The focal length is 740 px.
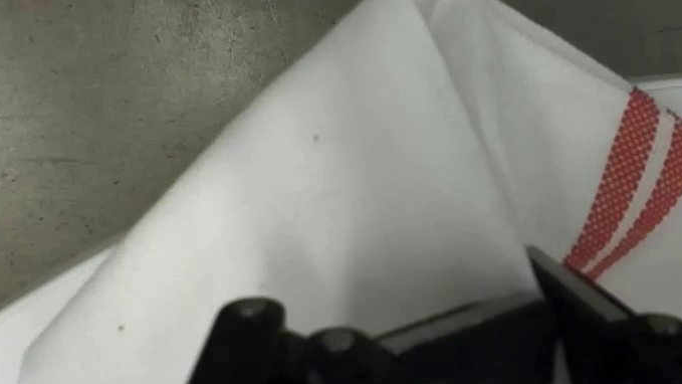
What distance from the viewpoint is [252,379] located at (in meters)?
0.11

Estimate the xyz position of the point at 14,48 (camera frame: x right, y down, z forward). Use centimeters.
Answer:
(-40.9, -18.0, 96.4)

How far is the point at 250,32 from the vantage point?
97.3 cm

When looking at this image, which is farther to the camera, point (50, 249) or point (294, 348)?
point (50, 249)

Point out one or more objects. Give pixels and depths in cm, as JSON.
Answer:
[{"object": "floor", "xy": [29, 110], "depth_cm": 97.7}]

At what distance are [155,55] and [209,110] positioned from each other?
96 millimetres

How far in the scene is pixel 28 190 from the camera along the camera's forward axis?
0.99 meters

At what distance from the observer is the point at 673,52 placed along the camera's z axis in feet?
3.25

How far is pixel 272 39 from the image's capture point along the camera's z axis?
0.98 metres

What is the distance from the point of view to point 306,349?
122 mm

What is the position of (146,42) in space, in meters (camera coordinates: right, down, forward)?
(-0.248, -0.191, 0.970)

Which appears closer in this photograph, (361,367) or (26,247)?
(361,367)

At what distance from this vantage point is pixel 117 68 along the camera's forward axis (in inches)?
38.34

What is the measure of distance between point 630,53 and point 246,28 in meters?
0.52

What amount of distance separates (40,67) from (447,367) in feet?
3.11

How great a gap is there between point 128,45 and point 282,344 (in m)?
0.91

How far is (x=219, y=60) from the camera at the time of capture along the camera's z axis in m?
0.98
